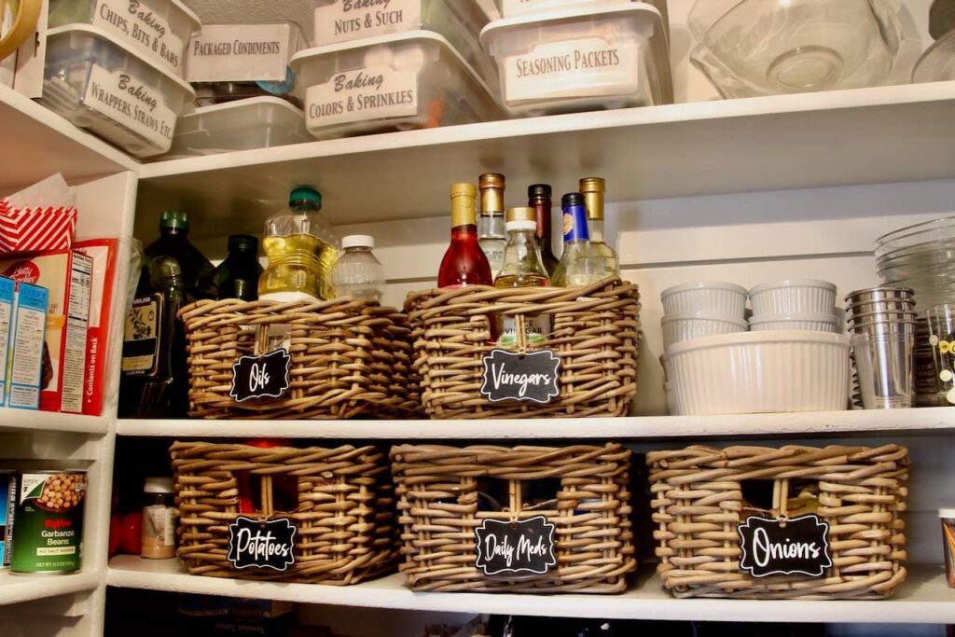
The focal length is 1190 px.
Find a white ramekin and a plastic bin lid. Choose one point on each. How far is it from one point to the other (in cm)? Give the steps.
White ramekin: at (759, 372), depth ≈ 123.7 cm
Plastic bin lid: at (388, 39), depth ≈ 136.8 cm
Gap in the image plane ≈ 54.7 cm
Depth gap = 136.8 − 123.7 = 13.1 cm
Total distance = √(gap in the image plane² + depth gap²) = √(54.7² + 13.1²) = 56.2 cm
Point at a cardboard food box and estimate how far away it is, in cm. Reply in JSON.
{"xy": [100, 319], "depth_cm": 141.8}
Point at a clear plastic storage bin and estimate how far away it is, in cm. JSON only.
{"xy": [391, 86], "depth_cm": 137.4}
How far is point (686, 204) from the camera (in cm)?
153.5
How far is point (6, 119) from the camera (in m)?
1.32
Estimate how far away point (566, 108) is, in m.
1.35
